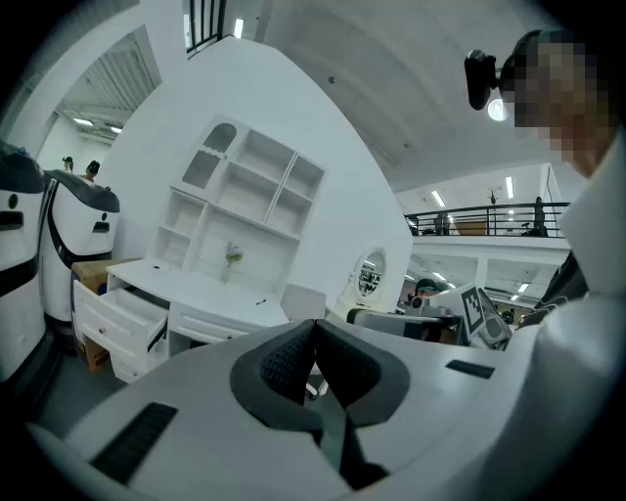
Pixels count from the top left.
- What's the depth of point (x=417, y=250) in this frame?
- Approximately 14.1ft.
- How far is point (x=393, y=149) from me, looking through this camera?
- Approximately 13.7ft.
- How much distance separates the camera from point (x=424, y=268)?
- Approximately 17.6ft.
- Straight-line distance, point (x=424, y=268) to point (x=425, y=193)?
- Approximately 10.1ft.
- Which is the far one, point (x=286, y=356) or point (x=425, y=193)?
- Point (x=425, y=193).
- Depth of point (x=343, y=166) from the viewer?
- Approximately 5.2ft.
